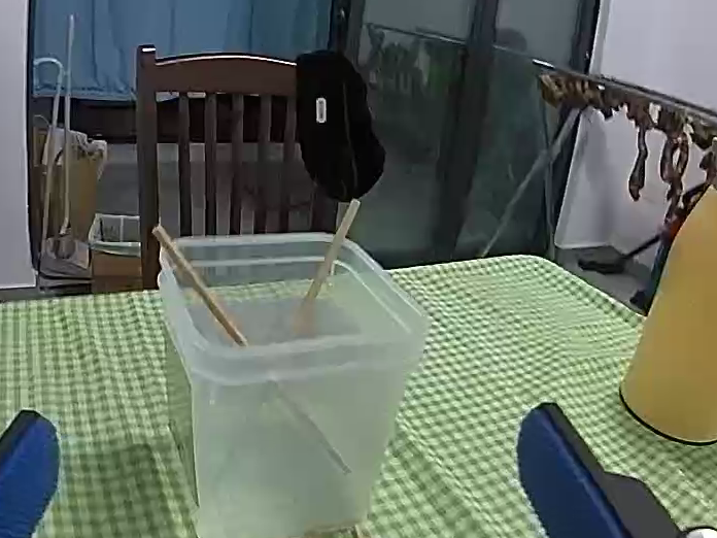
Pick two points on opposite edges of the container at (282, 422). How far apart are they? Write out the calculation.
Real span ≈ 22.1 cm
Edge pixels: (287, 234), (309, 534)
Apparent span = √((309 − 287)² + (534 − 234)²) = 301 px
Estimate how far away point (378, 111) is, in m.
2.470
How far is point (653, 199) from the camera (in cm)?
259.1
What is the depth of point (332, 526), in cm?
42.5
